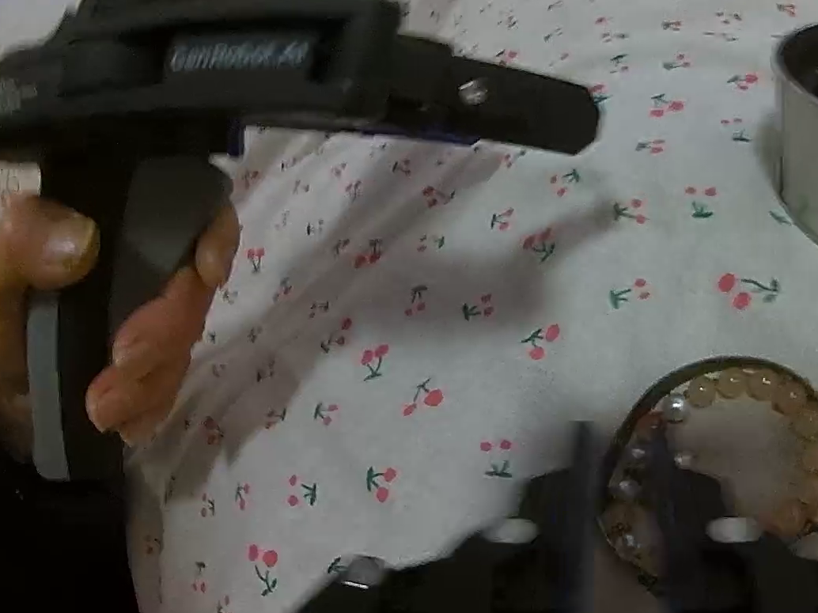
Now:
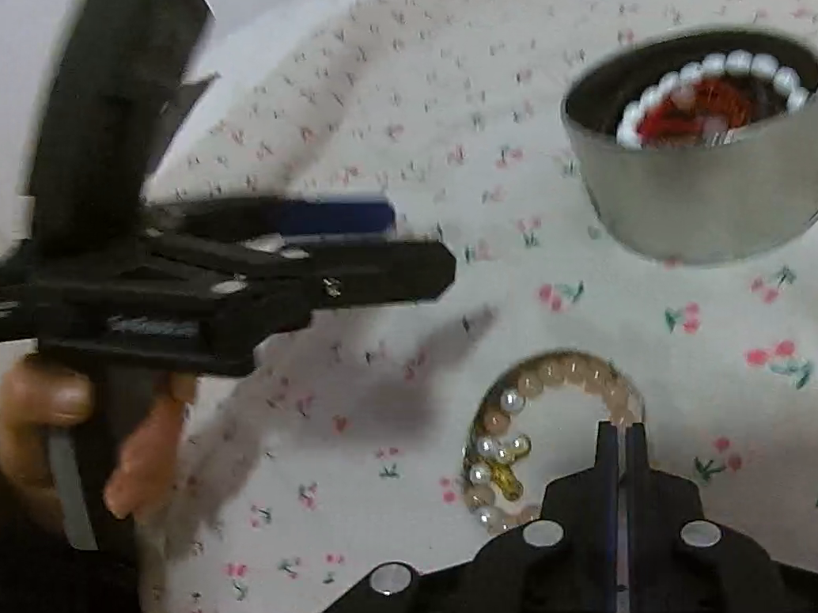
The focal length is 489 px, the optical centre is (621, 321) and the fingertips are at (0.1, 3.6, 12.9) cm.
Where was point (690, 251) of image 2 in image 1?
out of view
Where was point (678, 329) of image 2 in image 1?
out of view
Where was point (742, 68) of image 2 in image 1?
out of view
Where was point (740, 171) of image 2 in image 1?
out of view
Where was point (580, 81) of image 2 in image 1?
[791, 37]
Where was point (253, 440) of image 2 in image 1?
[295, 385]
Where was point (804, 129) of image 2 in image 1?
out of view
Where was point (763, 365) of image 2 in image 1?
out of view
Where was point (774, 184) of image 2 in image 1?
out of view
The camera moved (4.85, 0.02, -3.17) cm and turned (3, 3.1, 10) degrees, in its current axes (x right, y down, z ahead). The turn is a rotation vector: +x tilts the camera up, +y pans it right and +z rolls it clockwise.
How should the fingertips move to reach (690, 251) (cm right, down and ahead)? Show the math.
Same point in image 1: out of view, so can't triangulate
Depth by eye ≈ 15.5 cm
Right of the camera = (x − centre x) × depth ÷ focal length = (690 − 621) × 15.5 ÷ 489 = 2.2 cm
Down from the camera = (y − centre y) × depth ÷ focal length = (251 − 321) × 15.5 ÷ 489 = -2.2 cm
Offset = (right, down, depth) − fingertips = (2.2, -2.2, 15.5) − (0.1, 3.6, 12.9) = (2.1, -5.8, 2.6) cm
Is that point where the fingertips would close? no
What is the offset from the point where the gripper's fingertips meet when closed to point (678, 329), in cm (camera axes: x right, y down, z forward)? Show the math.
Same point in image 1: out of view, so can't triangulate
Depth by eye ≈ 15.0 cm
Right of the camera = (x − centre x) × depth ÷ focal length = (678 − 621) × 15.0 ÷ 489 = 1.7 cm
Down from the camera = (y − centre y) × depth ÷ focal length = (329 − 321) × 15.0 ÷ 489 = 0.2 cm
Offset = (right, down, depth) − fingertips = (1.7, 0.2, 15.0) − (0.1, 3.6, 12.9) = (1.6, -3.4, 2.1) cm
Is that point where the fingertips would close? no
